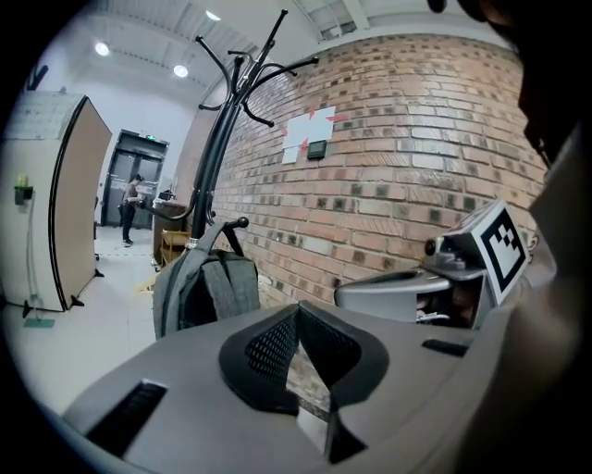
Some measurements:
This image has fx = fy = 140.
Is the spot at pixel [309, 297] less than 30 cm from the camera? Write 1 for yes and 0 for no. 0
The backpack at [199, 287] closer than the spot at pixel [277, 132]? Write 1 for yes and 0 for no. 1
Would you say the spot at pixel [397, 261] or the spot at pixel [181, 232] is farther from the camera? The spot at pixel [181, 232] is the more distant one.
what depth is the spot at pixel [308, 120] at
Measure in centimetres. I'd estimate 60.3 cm.
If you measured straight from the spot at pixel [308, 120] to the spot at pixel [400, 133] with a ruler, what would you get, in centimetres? 45.6 cm or so.
